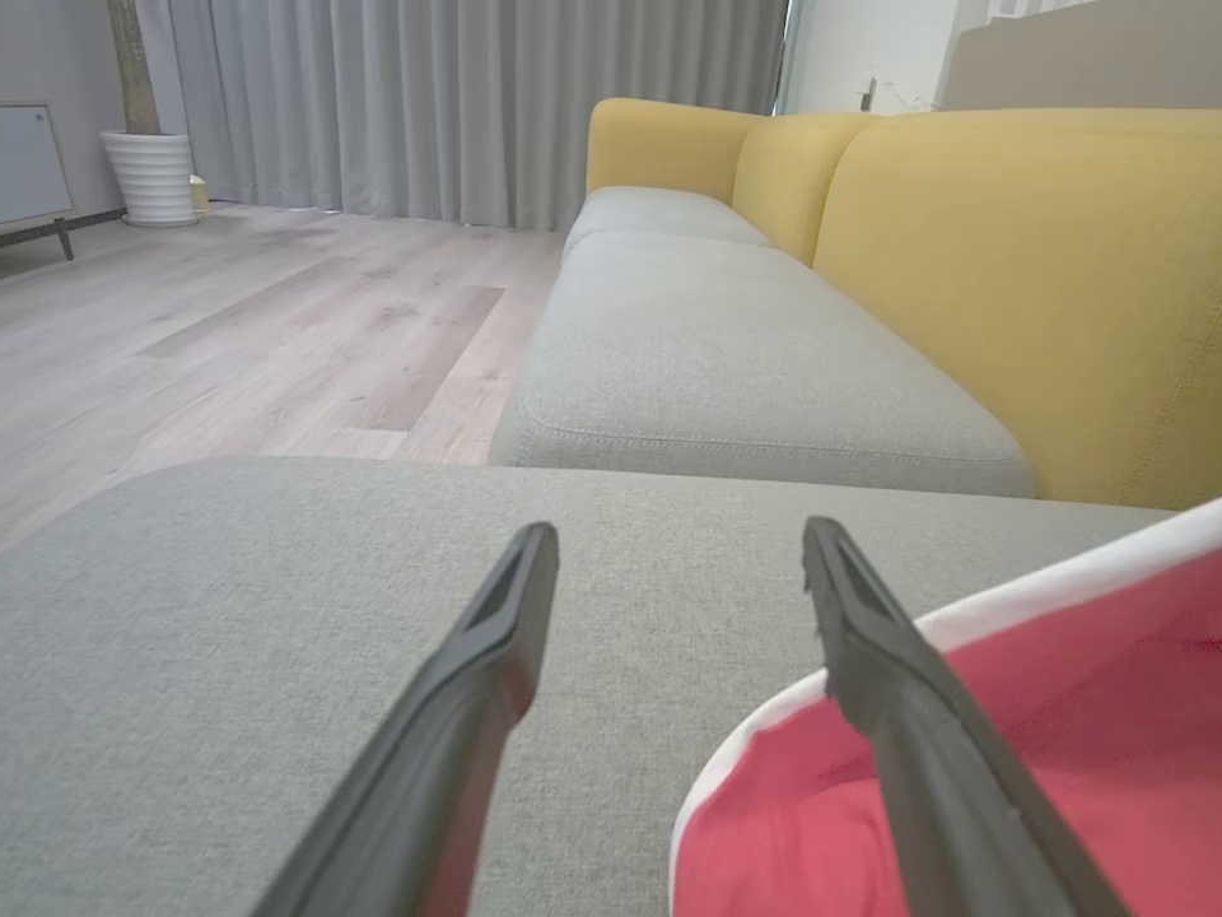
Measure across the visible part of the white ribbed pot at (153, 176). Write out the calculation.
Actual size ≈ 27.8 cm
Opposite edges: (119, 181), (188, 172)
Size in pixels = sqrt((188 - 119)^2 + (181 - 172)^2) = 70 px
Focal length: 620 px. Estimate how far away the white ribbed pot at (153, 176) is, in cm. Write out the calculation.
Distance from the camera = focal length * actual size / size in pixels = 620 * 27.8 / 70 = 246.2 cm
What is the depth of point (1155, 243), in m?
0.574
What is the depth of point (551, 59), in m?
3.142
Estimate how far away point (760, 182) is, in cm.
211.6
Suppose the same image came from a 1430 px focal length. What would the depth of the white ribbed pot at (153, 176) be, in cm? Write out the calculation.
Distance from the camera = focal length * actual size / size in pixels = 1430 * 27.8 / 70 = 567.9 cm
